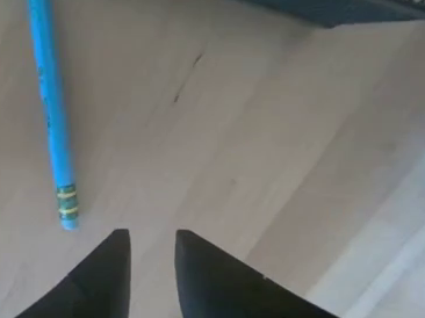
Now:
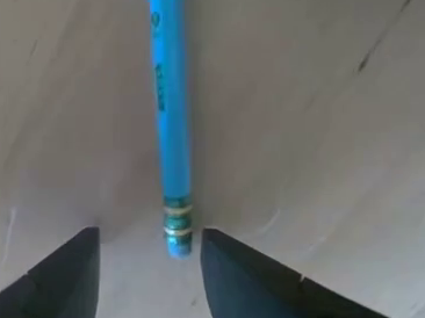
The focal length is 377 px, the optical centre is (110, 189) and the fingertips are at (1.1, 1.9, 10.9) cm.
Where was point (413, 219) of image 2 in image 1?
[225, 199]
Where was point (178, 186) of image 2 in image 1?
[65, 177]
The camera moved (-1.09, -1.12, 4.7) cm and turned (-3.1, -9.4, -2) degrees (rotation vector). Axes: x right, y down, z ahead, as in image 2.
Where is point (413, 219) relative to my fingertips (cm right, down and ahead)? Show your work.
Same point in image 1: (225, 199)
Lens distortion: small
Corrected for the turn = (225, 199) rotated by (3.1, 9.4, 2) degrees = (297, 184)
Shift in x = 297 − 413 = -116 px
Pixels from centre = 297 − 110 = 187 px
Depth = (focal length × move right − pixels from centre × move ahead) ÷ shift = (377 × (-1.09) − 187 × 4.7) ÷ (-116) = (-410.93 − 878.9) ÷ (-116) = -1289.83 ÷ (-116) = 11.1 cm
Right of the camera = (x − centre x) × depth ÷ focal length = (413 − 110) × 11.1 ÷ 377 = 8.9 cm
Down from the camera = (y − centre y) × depth ÷ focal length = (219 − 189) × 11.1 ÷ 377 = 0.9 cm
Offset = (right, down, depth) − fingertips = (8.9, 0.9, 11.1) − (1.1, 1.9, 10.9) = (7.8, -1.0, 0.2) cm
Would closing now pinch that exact spot? no
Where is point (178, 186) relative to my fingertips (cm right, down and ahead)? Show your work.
Same point in image 1: (65, 177)
Lens distortion: small
Corrected for the turn = (65, 177) rotated by (3.1, 9.4, 2) degrees = (128, 156)
Shift in x = 128 − 178 = -50 px
Pixels from centre = 128 − 110 = 18 px
Depth = (focal length × move right − pixels from centre × move ahead) ÷ shift = (377 × (-1.09) − 18 × 4.7) ÷ (-50) = (-410.93 − 84.6) ÷ (-50) = -495.53 ÷ (-50) = 9.9 cm
Right of the camera = (x − centre x) × depth ÷ focal length = (178 − 110) × 9.9 ÷ 377 = 1.8 cm
Down from the camera = (y − centre y) × depth ÷ focal length = (186 − 189) × 9.9 ÷ 377 = -0.1 cm
Offset = (right, down, depth) − fingertips = (1.8, -0.1, 9.9) − (1.1, 1.9, 10.9) = (0.7, -2.0, -1.0) cm
Would closing now pinch that exact spot? no
